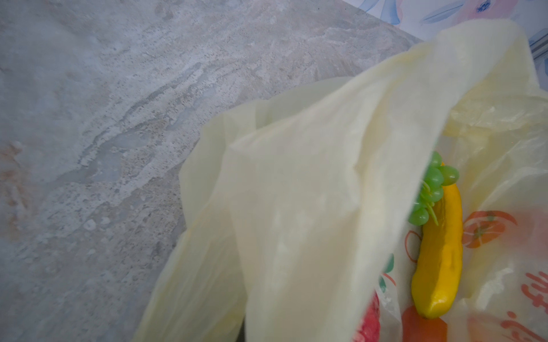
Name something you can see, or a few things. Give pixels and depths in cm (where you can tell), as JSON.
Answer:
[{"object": "bag film", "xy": [296, 207]}, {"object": "banana", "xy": [438, 254], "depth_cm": 17.7}]

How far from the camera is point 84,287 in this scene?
0.105 m

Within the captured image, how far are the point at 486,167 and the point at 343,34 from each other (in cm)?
26.7

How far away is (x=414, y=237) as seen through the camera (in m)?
0.200

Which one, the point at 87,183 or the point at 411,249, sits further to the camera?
the point at 411,249

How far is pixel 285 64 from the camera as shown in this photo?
0.240 meters

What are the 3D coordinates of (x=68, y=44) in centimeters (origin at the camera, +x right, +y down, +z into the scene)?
(-16.2, -9.7, 15.4)

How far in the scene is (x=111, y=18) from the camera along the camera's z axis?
17.7cm

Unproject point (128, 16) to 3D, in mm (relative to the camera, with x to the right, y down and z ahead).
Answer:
(-137, -143, 185)

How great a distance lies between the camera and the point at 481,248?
181 mm

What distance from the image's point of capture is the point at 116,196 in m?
0.126

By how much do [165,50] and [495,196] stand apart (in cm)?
35.7

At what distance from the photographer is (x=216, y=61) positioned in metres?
0.201

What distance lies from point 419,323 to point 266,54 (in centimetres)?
29.4

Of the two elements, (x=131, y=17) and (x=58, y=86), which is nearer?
(x=58, y=86)

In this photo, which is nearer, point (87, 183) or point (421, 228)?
point (87, 183)

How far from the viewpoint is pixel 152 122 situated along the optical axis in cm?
15.3

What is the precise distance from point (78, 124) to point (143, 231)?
0.086m
